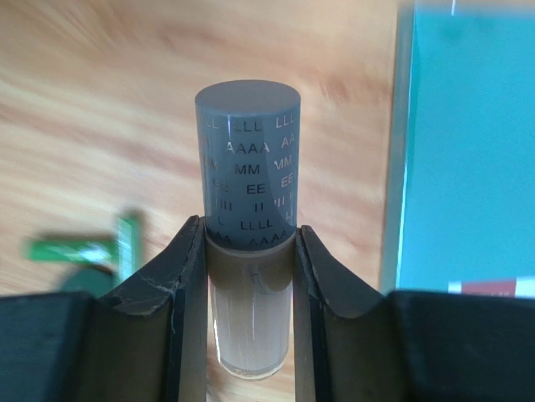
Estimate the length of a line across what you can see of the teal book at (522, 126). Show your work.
True span ≈ 21.0 cm
Edge pixels: (513, 282), (529, 12)
Apparent span = √((529 - 513)² + (282 - 12)²) = 270 px
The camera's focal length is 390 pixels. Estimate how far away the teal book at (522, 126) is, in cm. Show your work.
Distance from the camera = focal length × true span / apparent span = 390 × 21.0 / 270 = 30.3 cm
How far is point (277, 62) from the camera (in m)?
0.297
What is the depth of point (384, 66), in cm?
30.0
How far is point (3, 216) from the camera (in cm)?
30.7
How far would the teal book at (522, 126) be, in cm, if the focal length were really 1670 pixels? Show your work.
Distance from the camera = focal length × true span / apparent span = 1670 × 21.0 / 270 = 129.9 cm
